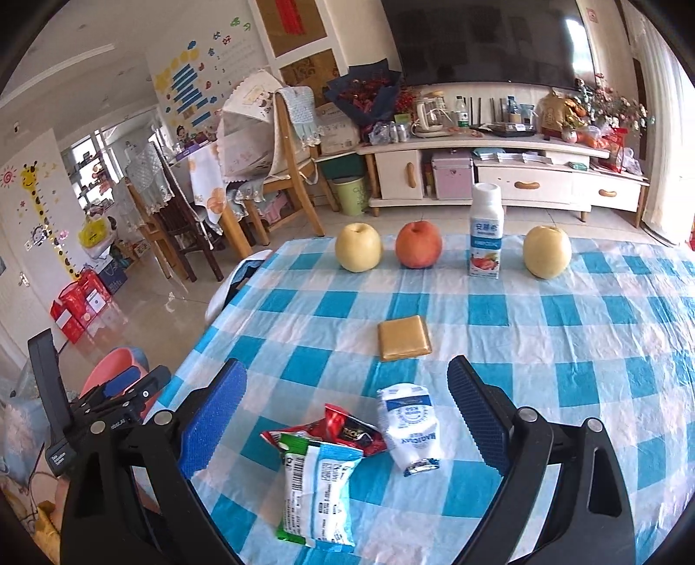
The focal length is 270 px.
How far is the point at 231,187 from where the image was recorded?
145.8 centimetres

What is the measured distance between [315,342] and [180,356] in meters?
1.146

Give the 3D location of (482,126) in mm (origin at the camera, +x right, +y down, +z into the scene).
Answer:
(753, -910, 1176)

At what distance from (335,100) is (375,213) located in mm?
734

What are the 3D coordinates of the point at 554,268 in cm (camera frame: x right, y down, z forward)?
(29.2, -2.8, 29.8)

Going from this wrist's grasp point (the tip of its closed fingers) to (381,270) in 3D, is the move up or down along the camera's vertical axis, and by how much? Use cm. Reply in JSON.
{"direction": "up", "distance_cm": 6.6}

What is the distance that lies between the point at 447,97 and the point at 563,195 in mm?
853

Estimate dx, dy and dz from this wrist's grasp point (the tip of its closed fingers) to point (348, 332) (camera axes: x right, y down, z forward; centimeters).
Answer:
(-0.3, 2.4, 22.9)

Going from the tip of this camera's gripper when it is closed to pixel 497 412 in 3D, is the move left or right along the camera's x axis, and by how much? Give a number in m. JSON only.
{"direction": "right", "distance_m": 0.048}

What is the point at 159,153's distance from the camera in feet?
3.153

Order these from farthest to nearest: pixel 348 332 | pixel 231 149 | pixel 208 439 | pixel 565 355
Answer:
pixel 231 149
pixel 348 332
pixel 565 355
pixel 208 439

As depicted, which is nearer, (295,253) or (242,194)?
(295,253)

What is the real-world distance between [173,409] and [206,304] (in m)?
1.219

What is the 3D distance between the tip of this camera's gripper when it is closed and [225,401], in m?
0.064

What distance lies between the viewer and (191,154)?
3.651 feet

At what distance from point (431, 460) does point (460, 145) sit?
4.507ft

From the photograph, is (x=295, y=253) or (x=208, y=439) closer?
(x=208, y=439)

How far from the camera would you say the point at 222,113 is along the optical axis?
101.3 centimetres

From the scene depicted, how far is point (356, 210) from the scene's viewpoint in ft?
5.517

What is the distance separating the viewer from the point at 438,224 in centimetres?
137.6

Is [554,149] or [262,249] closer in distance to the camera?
[554,149]

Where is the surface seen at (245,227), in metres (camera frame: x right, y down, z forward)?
(-0.698, -0.402, 1.679)

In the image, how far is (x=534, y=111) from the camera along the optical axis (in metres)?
1.002

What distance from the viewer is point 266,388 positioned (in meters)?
0.315

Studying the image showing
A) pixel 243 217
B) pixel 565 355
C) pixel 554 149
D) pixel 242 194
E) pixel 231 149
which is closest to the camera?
pixel 565 355

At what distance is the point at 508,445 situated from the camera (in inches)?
2.39
